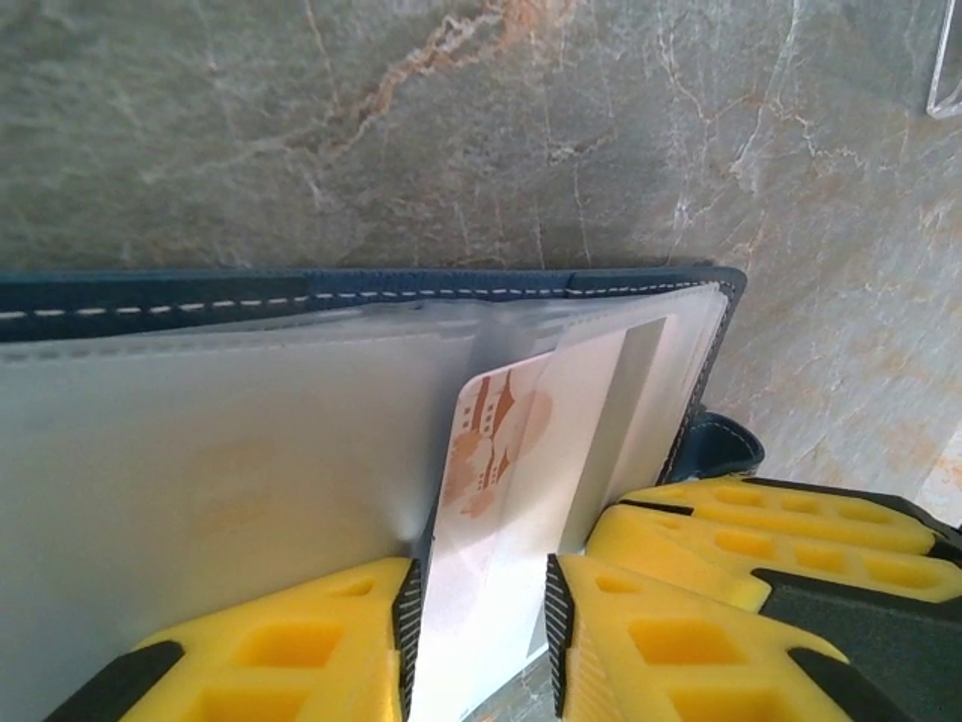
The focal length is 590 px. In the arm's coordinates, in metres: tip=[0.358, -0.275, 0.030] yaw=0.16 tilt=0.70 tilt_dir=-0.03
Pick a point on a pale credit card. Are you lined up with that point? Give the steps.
Pale credit card: pixel (504, 436)
Where the gripper would land, going straight down: (443, 542)
Gap right in the image: about 0.014 m
Gap up in the image: about 0.016 m
Image right, in the arm's axes = (cos(yaw), sin(yaw)) = (cos(0.16), sin(0.16)) = (0.987, 0.159)
Image up, in the arm's axes = (-sin(yaw), cos(yaw)) = (-0.159, 0.987)
Move = gap right * image right + gap up * image up = 0.014 * (0.987, 0.159) + 0.016 * (-0.159, 0.987) = (0.011, 0.018) m
Target = tip + move = (0.358, -0.275) + (0.011, 0.018) = (0.369, -0.257) m
Length of the move = sqrt(0.011^2 + 0.018^2) = 0.021 m
Lined up (within 0.02 m)? 0.021 >= 0.02, so no
